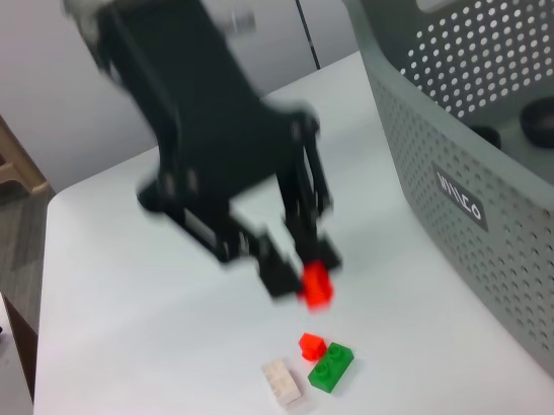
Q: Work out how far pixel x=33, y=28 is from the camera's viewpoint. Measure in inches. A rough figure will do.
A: I'd say 28 in.
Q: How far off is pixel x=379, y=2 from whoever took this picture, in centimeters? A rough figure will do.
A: Roughly 45 cm.
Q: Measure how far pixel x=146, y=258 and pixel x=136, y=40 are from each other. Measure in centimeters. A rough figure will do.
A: Best guess: 31 cm.
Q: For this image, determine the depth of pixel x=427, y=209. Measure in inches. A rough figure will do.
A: It's 17 in away.
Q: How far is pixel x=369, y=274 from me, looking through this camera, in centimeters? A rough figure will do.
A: Estimated at 47 cm.
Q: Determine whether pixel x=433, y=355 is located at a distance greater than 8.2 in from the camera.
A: Yes
